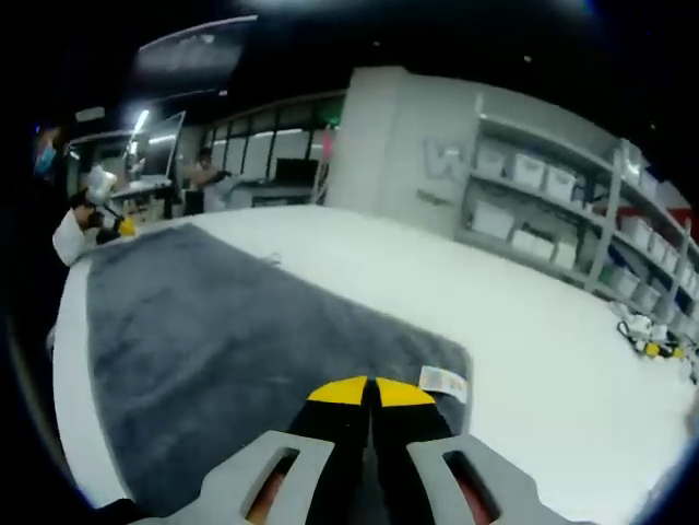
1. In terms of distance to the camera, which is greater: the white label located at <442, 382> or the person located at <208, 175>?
The person.
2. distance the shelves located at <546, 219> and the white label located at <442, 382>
About 106 inches.
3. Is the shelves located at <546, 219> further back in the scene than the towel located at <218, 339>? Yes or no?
Yes.
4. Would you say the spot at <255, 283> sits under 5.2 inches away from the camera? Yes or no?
No.
